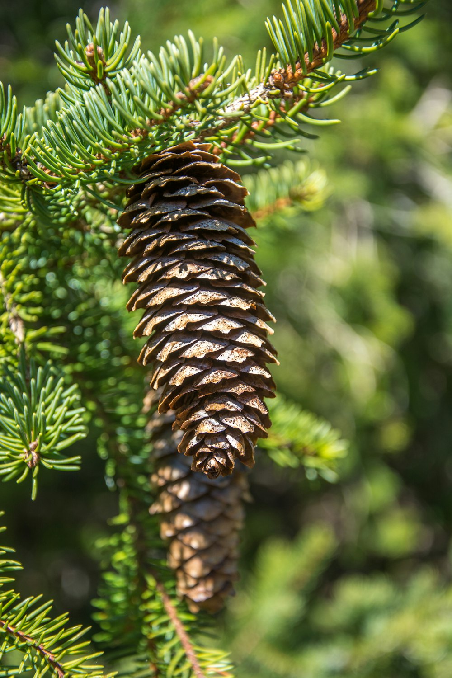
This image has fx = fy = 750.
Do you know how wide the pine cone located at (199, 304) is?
about 41 mm

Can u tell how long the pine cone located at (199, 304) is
about 102 mm

